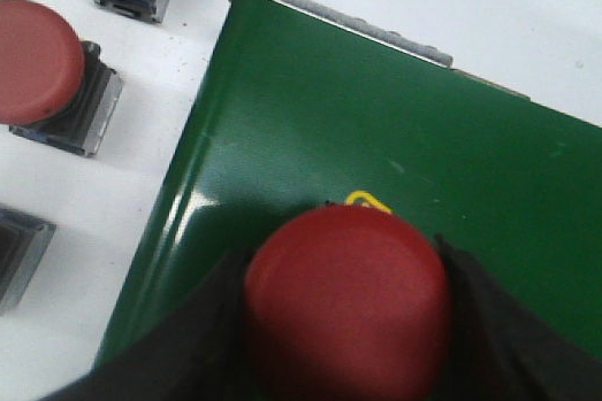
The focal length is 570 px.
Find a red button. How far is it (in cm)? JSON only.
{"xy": [30, 61], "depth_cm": 17.0}
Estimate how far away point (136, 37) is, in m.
0.250
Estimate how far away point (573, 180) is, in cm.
20.7
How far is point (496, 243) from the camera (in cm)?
19.9
